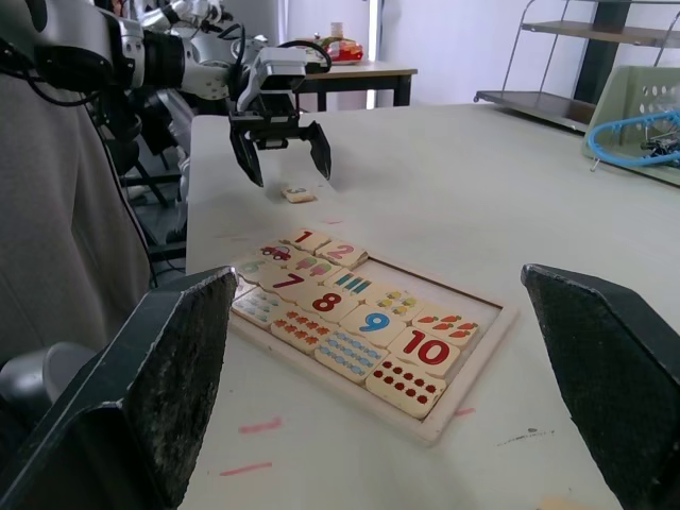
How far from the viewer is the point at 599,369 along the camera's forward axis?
7.3cm

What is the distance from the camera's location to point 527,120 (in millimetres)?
752

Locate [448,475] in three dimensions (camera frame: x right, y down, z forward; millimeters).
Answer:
(47, 95, 176)

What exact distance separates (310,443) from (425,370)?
0.235 feet

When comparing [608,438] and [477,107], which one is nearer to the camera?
[608,438]

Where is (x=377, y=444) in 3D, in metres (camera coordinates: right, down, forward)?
(0.018, 0.087, 0.190)

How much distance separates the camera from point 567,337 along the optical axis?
8.3 centimetres

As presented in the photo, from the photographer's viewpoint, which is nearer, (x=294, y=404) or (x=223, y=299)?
(x=223, y=299)

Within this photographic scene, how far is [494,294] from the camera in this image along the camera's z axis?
11.31 inches

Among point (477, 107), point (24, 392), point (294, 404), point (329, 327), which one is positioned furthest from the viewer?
point (477, 107)

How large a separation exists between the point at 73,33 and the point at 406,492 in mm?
406

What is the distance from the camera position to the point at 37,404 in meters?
0.351

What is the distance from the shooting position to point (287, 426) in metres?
0.199

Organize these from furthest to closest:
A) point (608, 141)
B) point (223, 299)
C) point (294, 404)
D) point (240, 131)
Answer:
point (608, 141) > point (240, 131) > point (294, 404) > point (223, 299)

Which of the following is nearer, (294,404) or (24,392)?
(294,404)

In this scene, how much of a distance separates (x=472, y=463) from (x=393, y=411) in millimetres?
41

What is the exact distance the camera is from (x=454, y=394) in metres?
0.211

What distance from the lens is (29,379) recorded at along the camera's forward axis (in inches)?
14.19

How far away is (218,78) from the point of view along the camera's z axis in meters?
0.436

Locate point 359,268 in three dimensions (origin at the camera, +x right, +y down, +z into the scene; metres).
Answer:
(0.016, 0.011, 0.318)

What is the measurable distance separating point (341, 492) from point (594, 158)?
548mm

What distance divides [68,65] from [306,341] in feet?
1.011

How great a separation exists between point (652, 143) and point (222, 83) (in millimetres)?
510
